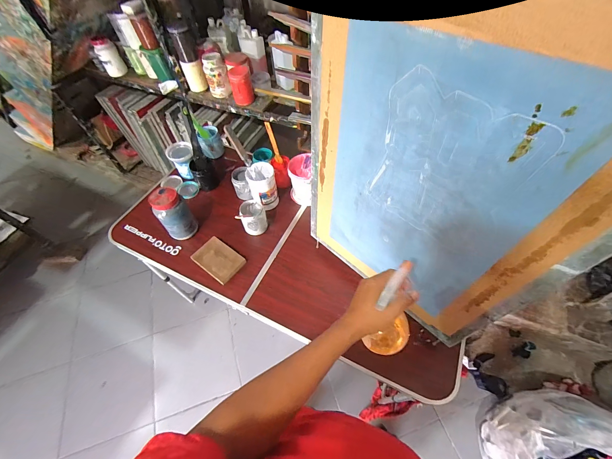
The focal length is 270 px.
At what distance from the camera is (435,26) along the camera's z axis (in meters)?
0.295

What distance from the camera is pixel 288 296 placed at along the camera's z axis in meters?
0.794

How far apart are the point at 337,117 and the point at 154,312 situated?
153.0cm

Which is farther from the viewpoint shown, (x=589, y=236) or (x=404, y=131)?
(x=404, y=131)

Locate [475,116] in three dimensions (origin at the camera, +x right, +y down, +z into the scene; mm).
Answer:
(202, -135, 320)

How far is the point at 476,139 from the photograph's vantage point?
1.096 ft

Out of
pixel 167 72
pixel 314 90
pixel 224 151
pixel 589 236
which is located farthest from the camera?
pixel 167 72

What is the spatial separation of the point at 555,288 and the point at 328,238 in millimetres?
1266

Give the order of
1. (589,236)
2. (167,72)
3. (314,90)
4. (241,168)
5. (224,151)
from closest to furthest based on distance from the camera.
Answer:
(589,236) → (314,90) → (241,168) → (224,151) → (167,72)

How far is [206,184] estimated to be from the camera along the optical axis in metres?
1.049

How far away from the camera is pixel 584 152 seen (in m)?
0.268

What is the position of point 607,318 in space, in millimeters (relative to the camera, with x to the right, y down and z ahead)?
(1271, 374, 1134)

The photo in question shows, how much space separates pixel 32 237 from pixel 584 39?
218.4 cm

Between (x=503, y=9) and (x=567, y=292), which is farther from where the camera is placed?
(x=567, y=292)

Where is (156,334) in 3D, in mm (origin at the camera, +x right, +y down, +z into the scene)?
(-787, 552, 1410)

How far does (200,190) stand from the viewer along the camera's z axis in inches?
41.71

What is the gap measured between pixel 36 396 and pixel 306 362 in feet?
5.173

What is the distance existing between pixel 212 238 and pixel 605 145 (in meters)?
0.889

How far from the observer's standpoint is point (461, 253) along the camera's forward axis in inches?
18.40

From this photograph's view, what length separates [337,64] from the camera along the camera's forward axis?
1.355 feet

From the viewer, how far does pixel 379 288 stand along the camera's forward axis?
1.392 ft

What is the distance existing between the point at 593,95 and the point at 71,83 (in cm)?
205.6

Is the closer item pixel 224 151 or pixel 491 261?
pixel 491 261
